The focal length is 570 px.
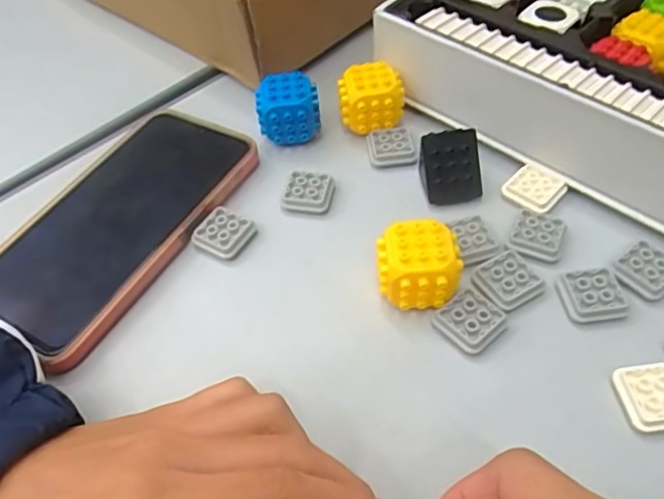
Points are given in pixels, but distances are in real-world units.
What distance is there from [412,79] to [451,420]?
204 millimetres

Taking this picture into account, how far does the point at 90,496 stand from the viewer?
17.9 centimetres

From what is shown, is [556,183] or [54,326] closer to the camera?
[54,326]

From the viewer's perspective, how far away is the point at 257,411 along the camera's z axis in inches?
8.43

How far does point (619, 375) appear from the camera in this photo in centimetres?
24.3

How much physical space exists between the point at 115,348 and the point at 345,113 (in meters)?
0.186

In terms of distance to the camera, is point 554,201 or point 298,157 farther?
point 298,157

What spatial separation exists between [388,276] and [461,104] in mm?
137

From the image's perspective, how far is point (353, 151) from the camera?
34.7 cm

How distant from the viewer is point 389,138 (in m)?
0.341

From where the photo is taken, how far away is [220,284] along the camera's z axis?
0.296 metres

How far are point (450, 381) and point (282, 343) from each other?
80mm

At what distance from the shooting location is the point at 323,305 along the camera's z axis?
0.936 feet

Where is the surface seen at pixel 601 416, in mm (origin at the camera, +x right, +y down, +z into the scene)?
(113, 70, 240)

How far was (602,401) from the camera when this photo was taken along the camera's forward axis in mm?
244

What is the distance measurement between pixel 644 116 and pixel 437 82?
4.49 inches

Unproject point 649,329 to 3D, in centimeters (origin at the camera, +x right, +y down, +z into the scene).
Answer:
(14.5, 3.6, 26.0)

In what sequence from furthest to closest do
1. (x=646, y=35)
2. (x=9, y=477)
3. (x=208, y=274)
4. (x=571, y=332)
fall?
(x=646, y=35) → (x=208, y=274) → (x=571, y=332) → (x=9, y=477)

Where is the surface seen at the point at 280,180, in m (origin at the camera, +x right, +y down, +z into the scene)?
(-0.030, -0.040, 0.335)

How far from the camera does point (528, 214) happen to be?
11.74 inches

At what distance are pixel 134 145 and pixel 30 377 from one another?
16.3 cm

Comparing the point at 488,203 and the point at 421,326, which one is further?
the point at 488,203

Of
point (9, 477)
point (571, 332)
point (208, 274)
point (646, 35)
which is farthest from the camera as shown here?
point (646, 35)
